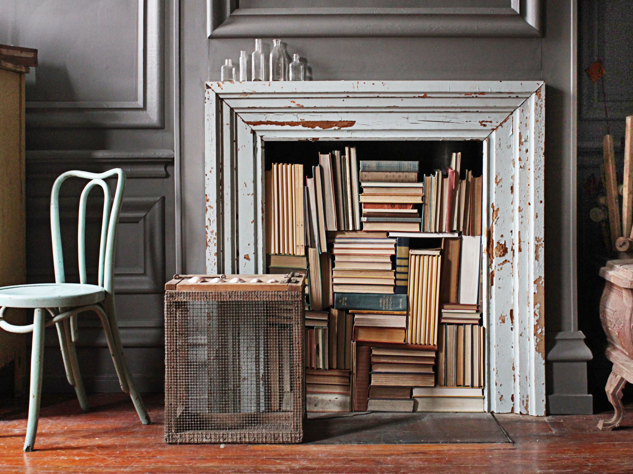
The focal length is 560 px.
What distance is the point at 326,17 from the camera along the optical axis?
7.43ft

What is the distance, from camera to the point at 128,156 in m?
2.36

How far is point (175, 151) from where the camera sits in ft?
7.65

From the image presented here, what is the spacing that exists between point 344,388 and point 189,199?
3.34 ft

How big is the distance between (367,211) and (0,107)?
150 cm

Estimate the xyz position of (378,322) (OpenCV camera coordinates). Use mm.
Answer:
(257, 355, 2302)

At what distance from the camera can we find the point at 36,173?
7.92 feet

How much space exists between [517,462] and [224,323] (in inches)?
42.9

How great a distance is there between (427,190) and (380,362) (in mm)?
734

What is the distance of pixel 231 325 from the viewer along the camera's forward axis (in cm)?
202

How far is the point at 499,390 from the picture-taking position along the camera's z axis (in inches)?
88.2

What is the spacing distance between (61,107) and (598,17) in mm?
2338

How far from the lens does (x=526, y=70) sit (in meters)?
2.25

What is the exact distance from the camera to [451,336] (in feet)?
7.56

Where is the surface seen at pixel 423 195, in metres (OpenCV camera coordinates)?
(0.44, -0.17, 2.28)

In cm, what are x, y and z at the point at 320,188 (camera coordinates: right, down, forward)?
(2, -20, 231)

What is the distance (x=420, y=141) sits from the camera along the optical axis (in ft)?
7.65

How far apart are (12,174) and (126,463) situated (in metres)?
1.26
